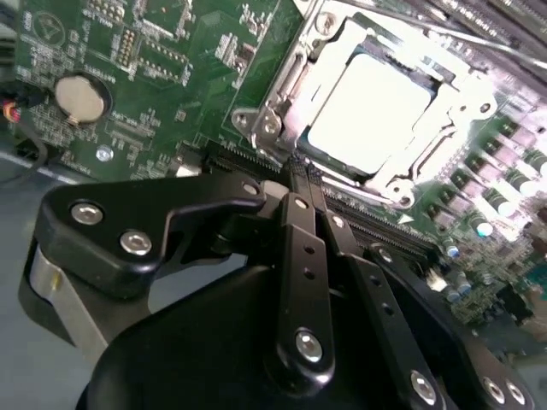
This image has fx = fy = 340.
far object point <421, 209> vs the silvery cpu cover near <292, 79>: point <421, 209>
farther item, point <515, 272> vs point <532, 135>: point <515, 272>
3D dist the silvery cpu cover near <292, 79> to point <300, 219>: 63 mm
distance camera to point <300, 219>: 109 mm
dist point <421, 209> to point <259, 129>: 97 mm
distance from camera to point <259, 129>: 152 mm
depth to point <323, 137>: 151 mm
